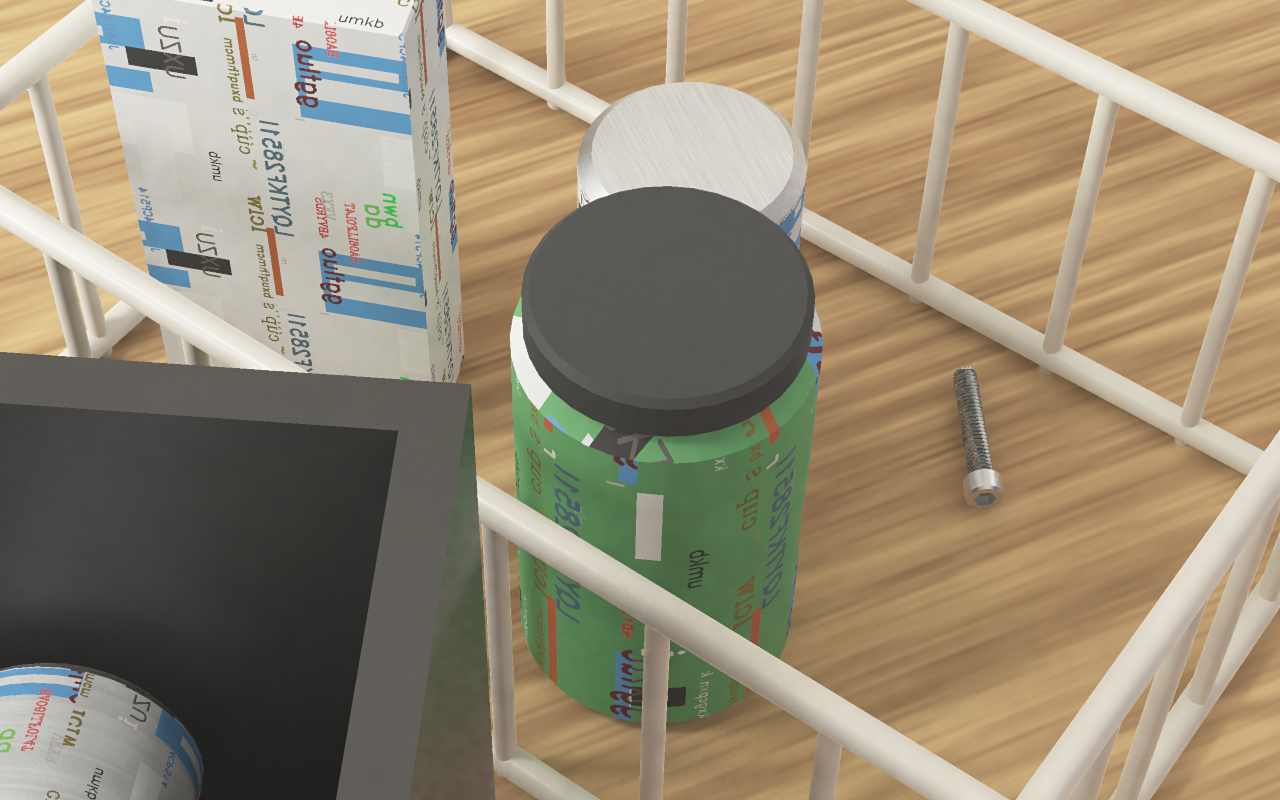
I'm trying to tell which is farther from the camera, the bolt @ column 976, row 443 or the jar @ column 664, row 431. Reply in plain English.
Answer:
That would be the bolt.
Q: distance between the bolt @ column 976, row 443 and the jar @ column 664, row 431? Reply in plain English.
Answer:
My estimate is 195 mm.
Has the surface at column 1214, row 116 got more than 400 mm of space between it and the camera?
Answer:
yes
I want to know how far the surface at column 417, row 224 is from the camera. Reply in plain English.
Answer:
The camera is 718 mm from the surface at column 417, row 224.
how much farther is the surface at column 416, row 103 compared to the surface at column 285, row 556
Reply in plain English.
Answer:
About 120 mm further away.
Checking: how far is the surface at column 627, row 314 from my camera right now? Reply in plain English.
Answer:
About 634 mm.
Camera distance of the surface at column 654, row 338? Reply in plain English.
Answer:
The camera is 630 mm from the surface at column 654, row 338.
